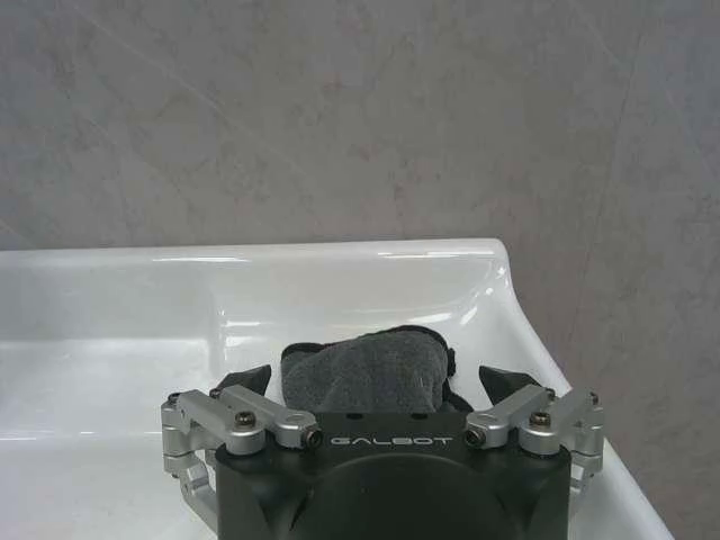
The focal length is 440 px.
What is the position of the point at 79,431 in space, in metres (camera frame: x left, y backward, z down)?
(0.168, -0.268, 0.098)

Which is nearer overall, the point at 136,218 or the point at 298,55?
the point at 298,55

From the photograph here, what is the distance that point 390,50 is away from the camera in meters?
0.286

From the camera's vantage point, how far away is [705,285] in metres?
0.375

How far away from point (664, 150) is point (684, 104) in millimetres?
32

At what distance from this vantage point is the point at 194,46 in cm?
28.1

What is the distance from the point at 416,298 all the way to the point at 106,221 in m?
0.241

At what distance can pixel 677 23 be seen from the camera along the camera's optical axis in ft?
0.933

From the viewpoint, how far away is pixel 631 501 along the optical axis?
0.172 metres

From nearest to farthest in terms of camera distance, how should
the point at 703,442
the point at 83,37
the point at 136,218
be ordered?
the point at 83,37 → the point at 136,218 → the point at 703,442

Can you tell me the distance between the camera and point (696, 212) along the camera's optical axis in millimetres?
344

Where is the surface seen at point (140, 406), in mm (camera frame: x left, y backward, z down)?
(139, -286, 88)

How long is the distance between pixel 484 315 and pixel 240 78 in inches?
9.11

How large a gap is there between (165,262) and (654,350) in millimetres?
437

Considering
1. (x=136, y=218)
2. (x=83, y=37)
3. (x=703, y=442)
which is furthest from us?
(x=703, y=442)

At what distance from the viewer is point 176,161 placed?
31.4 cm

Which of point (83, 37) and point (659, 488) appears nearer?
point (83, 37)

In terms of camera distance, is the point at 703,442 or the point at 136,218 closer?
the point at 136,218

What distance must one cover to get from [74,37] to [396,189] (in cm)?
23.2

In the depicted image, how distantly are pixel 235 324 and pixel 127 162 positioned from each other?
13.9cm

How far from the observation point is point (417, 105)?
30.2 cm

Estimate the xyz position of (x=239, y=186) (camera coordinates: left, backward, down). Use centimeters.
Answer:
(8.3, -32.3, -6.3)

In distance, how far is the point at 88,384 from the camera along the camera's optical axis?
305mm
